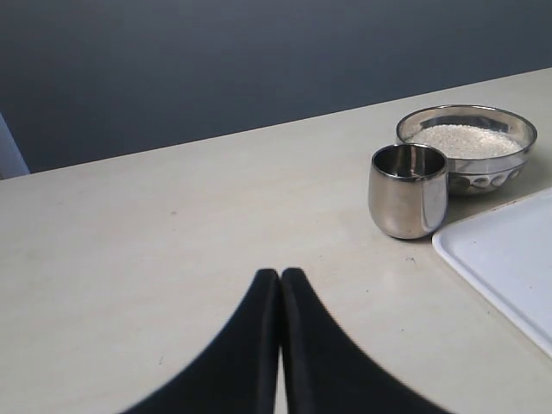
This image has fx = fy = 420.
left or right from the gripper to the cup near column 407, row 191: right
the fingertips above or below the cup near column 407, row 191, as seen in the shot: below
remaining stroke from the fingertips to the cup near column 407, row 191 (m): 0.274
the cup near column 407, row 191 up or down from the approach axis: down
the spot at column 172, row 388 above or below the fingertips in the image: below
